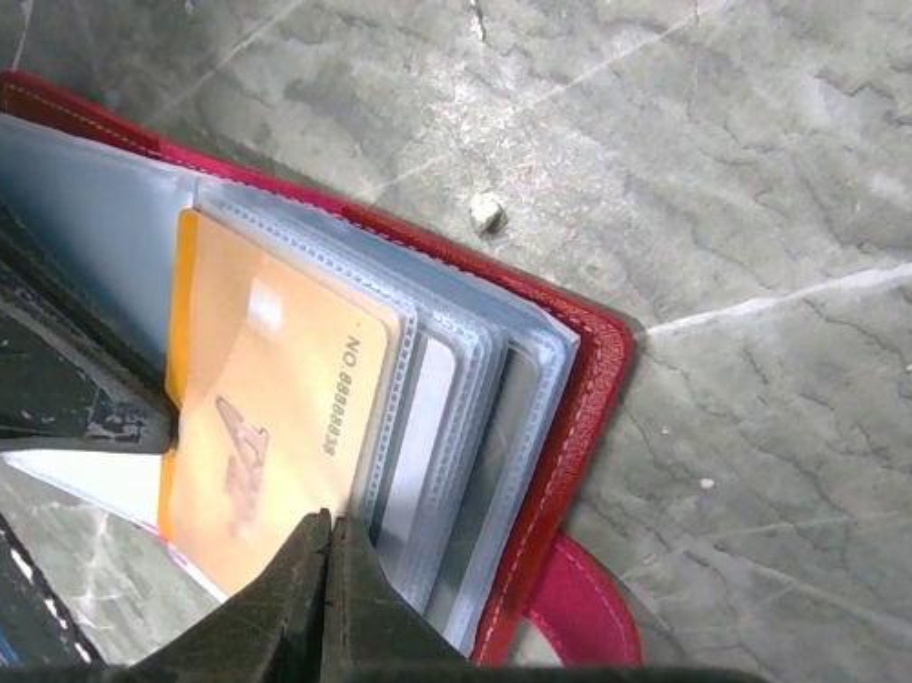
**Compute the distance between the fingertips and the red card holder at 543,569.**
About 40 millimetres.

**how far do the fingers have to go forward to get to the tan-orange credit card at 275,368**
About 23 millimetres.

**How far do the fingertips need to slide left or right to match up with the tan-orange credit card at 275,368?**
Left 11 millimetres.

